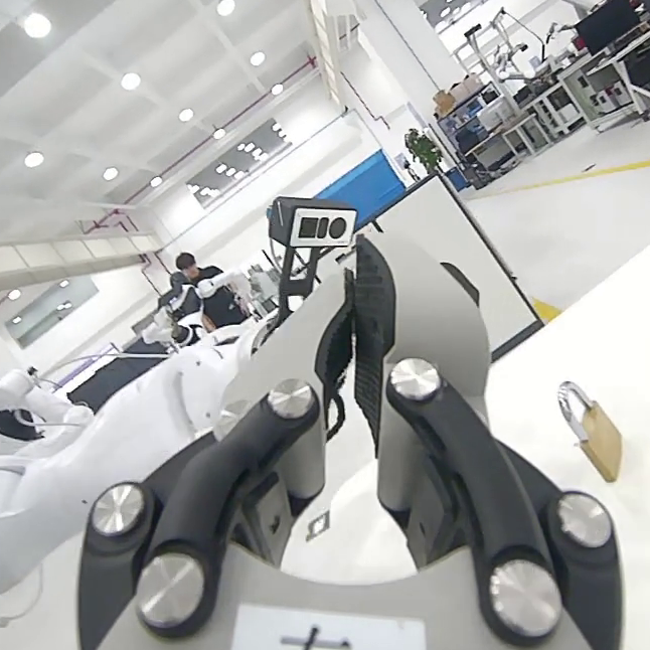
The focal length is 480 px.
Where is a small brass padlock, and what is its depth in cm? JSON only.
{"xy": [593, 432], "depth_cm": 32.1}
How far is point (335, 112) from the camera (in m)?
6.170
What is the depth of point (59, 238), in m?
5.847
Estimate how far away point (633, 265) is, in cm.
53.8
